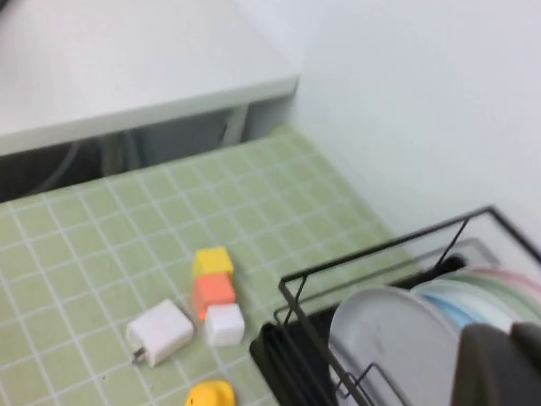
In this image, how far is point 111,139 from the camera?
0.970m

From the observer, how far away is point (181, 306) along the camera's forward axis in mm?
700

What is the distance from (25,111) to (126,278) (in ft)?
0.940

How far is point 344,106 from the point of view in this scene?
89.4 centimetres

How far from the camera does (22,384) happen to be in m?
0.611

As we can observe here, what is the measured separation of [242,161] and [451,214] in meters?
0.275

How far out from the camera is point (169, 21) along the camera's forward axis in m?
1.029

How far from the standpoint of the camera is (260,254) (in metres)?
0.768

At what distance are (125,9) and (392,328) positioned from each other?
697 mm

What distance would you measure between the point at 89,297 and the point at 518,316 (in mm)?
422

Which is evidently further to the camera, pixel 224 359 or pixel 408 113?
pixel 408 113

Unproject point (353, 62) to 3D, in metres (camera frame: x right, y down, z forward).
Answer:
(0.110, -0.186, 0.860)

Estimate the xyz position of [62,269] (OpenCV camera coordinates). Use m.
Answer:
(-0.228, 0.073, 0.705)

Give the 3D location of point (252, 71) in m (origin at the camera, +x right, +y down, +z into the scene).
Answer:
(-0.028, -0.200, 0.979)

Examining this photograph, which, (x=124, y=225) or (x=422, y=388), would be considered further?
(x=124, y=225)

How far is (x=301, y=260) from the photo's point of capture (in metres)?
0.772

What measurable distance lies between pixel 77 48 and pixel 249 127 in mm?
323

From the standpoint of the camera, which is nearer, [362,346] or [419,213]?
[362,346]

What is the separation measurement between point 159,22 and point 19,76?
0.246m

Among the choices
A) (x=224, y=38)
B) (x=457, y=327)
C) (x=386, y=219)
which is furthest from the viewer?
(x=224, y=38)

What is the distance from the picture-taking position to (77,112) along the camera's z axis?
2.800ft

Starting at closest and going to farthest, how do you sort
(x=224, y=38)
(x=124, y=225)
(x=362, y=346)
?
1. (x=362, y=346)
2. (x=124, y=225)
3. (x=224, y=38)

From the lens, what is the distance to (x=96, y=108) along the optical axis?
86.4cm
